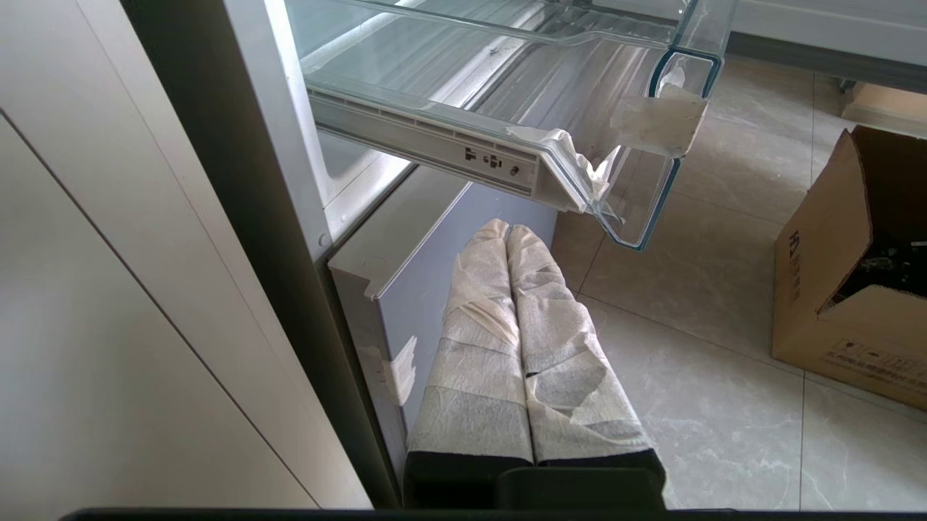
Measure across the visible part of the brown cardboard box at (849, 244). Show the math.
Physical size ≈ 63.4 cm
Opposite edges: (849, 133), (849, 383)
Apparent size = 383 − 133 = 250 px
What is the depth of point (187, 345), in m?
0.29
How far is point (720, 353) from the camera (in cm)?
122.6
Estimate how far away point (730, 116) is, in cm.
189.7
